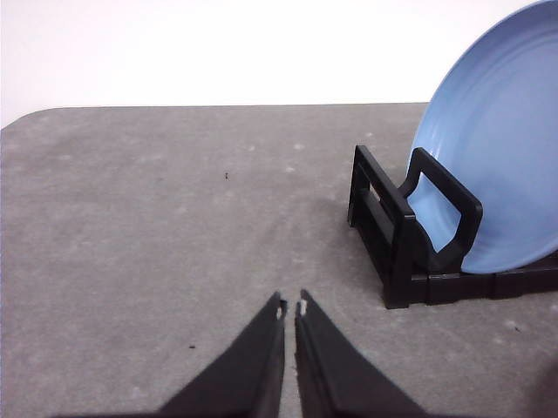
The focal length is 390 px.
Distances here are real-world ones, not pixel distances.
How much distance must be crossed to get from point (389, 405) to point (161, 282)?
0.269 m

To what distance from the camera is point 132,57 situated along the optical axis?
0.665m

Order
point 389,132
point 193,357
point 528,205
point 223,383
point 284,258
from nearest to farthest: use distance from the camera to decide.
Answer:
1. point 223,383
2. point 193,357
3. point 528,205
4. point 284,258
5. point 389,132

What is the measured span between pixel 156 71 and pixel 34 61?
0.649ft

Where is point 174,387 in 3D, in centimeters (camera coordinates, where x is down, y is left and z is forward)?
(10.5, 6.7, 23.3)

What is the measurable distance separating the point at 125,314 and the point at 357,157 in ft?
0.732

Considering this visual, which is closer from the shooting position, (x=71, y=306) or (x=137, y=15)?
(x=71, y=306)

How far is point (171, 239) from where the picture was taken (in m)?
0.361

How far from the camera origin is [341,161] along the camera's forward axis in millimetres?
506

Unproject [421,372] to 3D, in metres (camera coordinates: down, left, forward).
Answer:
(0.100, -0.080, 0.242)

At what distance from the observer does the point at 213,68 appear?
681mm

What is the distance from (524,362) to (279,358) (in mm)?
223

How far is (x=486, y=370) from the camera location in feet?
0.799

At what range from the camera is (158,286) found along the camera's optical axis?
0.306 m

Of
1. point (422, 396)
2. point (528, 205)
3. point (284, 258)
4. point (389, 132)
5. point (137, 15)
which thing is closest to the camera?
point (422, 396)

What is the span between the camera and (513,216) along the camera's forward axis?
289 mm

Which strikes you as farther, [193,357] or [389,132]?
[389,132]

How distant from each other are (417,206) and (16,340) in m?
0.322

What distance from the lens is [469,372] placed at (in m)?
0.242

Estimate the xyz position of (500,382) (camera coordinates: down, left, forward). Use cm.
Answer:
(10.4, -12.5, 23.6)

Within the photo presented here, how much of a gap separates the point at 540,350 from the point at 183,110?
0.606 metres

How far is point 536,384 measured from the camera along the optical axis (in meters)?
0.234

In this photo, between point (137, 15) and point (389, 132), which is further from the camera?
point (137, 15)
